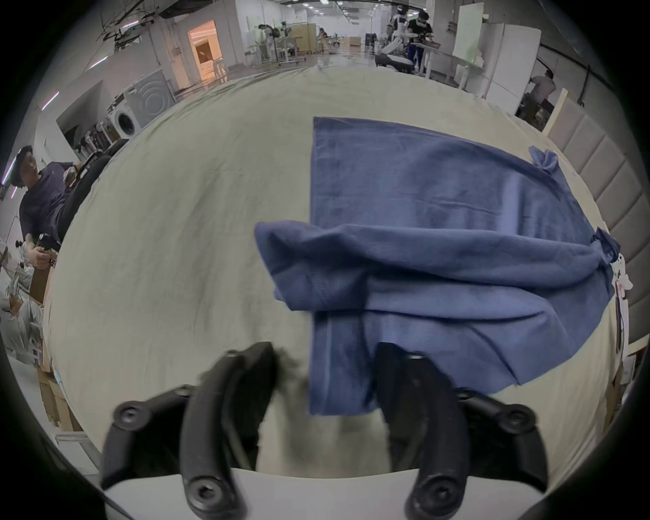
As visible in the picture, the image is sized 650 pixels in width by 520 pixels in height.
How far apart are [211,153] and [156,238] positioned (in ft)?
0.44

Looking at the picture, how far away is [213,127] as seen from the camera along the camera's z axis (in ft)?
0.82

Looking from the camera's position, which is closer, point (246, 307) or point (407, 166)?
point (246, 307)

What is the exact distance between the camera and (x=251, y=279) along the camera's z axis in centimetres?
12.2

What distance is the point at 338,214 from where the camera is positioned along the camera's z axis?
14.1 centimetres

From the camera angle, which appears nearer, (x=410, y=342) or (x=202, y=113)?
(x=410, y=342)

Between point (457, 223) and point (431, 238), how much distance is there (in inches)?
2.55

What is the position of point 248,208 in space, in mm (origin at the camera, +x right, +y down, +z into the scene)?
(-64, -44, 150)

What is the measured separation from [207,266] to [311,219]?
0.09 m

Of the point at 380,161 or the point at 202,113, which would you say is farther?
the point at 202,113

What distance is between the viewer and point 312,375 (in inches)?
4.32

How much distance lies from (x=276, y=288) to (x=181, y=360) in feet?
0.29

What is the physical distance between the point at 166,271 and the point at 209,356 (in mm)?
85

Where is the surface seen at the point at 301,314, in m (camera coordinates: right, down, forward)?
(-0.015, 0.033, 0.115)

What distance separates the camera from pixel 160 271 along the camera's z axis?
129 mm

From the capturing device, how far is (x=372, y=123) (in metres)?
0.20

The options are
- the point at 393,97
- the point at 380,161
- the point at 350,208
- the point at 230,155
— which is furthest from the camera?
the point at 393,97

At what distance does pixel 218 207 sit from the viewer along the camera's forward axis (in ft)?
0.51

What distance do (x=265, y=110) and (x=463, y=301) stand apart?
38.3cm

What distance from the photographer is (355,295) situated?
137 millimetres

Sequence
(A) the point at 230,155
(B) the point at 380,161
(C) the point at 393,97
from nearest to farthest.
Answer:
(B) the point at 380,161 < (A) the point at 230,155 < (C) the point at 393,97

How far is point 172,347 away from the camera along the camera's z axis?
0.10 m

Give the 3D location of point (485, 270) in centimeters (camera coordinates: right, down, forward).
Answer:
(13.9, 0.8, 13.0)
